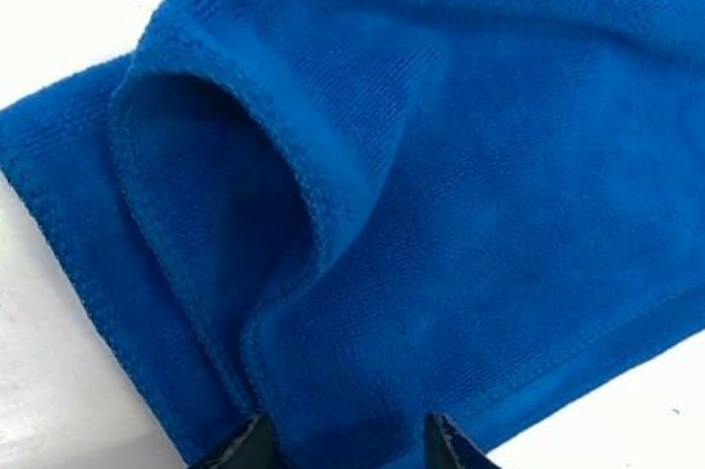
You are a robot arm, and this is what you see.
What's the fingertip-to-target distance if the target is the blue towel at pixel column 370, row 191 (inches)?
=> 2.2 inches
